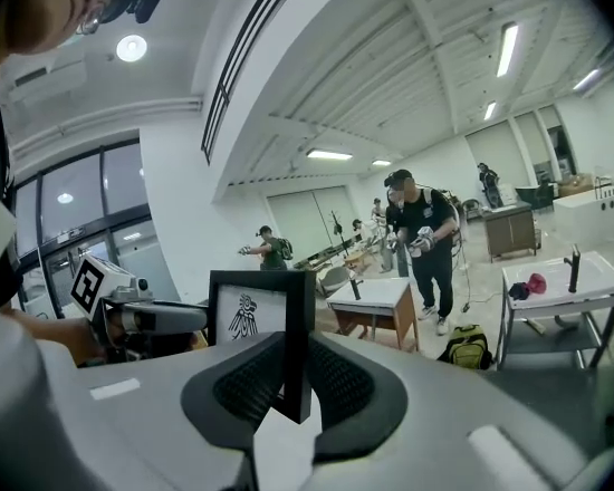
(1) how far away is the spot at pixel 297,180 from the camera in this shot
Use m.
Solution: 4.597 m.
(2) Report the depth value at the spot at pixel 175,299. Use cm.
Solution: 257.5 cm.
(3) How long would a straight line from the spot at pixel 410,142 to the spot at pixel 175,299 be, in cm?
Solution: 684.0 cm.
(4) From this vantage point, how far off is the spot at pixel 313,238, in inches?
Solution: 188.1 in.
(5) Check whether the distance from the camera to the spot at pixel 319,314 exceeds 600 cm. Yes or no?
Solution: No.
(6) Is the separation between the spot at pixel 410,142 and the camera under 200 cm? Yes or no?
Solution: No.
